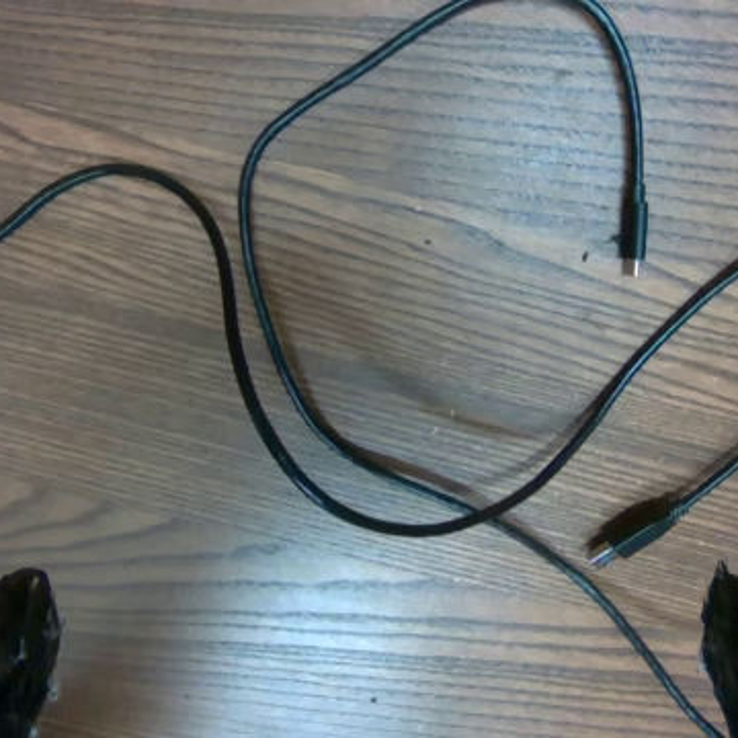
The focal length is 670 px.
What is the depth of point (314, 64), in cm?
26.0
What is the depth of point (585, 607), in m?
0.310
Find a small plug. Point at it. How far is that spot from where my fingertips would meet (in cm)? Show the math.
Where the fingertips would meet: pixel (381, 606), depth ≈ 9.5 cm
Small plug: pixel (638, 525), depth ≈ 29.3 cm
Ahead = object depth − fingertip depth = 29.3 − 9.5 = 19.8 cm
Right of the fingertips ≈ 11.1 cm
Down from the fingertips ≈ 3.5 cm
Total distance = √(ahead² + right² + down²) = √(19.8² + 11.1² + 3.5²) = 23.0 cm
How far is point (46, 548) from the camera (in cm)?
31.0
